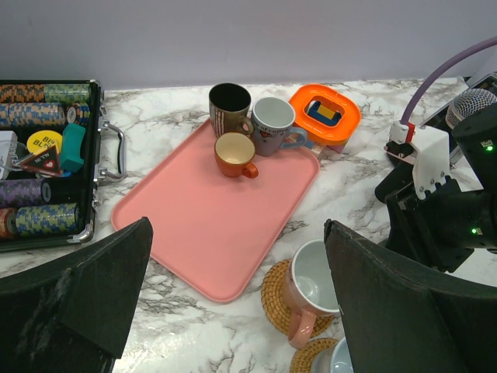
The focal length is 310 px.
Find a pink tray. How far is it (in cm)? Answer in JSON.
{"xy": [195, 225], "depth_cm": 45.4}
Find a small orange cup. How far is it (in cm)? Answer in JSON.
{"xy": [233, 155], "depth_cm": 46.6}
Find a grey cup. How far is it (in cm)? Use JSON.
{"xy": [272, 124], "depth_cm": 48.9}
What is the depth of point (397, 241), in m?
0.34
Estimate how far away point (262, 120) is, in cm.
48.7
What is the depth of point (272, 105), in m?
0.49
